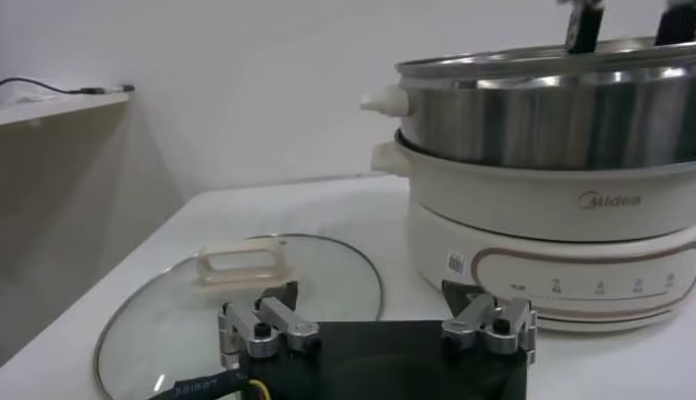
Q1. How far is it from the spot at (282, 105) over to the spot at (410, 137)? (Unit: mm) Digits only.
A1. 410

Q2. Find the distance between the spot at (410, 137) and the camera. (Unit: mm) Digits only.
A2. 348

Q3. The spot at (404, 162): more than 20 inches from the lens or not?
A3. No

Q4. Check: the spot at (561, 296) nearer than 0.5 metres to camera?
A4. Yes

